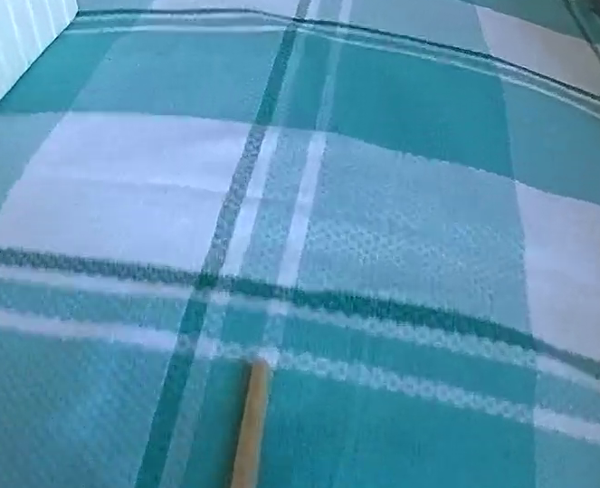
1. Which of the spot at pixel (x=109, y=475) or the spot at pixel (x=35, y=196) is the shorter distance from the camera?
the spot at pixel (x=109, y=475)
2. Estimate the camera's range to the spot at pixel (x=506, y=275). Round it.
17 cm
3. Figure out whether the spot at pixel (x=497, y=227) or the spot at pixel (x=403, y=369) is nearer the camera.
the spot at pixel (x=403, y=369)
4. The spot at pixel (x=403, y=369) from the spot at pixel (x=35, y=196), distance? Round it.
13 cm
5. What depth would a depth sensor at the camera report for the spot at pixel (x=573, y=425)? Round it.
14 cm
6. i need the depth for the spot at pixel (x=427, y=339)
Round it.
15 cm
